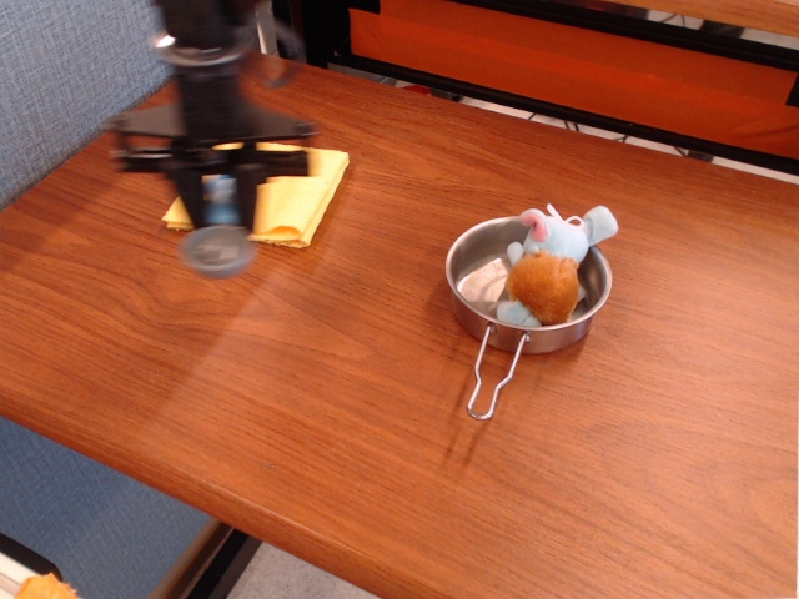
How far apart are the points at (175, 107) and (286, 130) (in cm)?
6.0
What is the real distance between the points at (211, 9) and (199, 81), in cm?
3.7
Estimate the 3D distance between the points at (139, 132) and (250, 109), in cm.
5.6
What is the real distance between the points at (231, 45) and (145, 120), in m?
0.065
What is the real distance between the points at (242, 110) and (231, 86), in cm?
2.4
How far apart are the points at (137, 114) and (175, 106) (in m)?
0.019
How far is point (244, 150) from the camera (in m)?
0.395
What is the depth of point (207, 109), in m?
0.360
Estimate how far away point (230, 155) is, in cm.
39.1
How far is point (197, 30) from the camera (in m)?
0.332
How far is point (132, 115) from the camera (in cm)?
37.9
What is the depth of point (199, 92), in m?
0.354
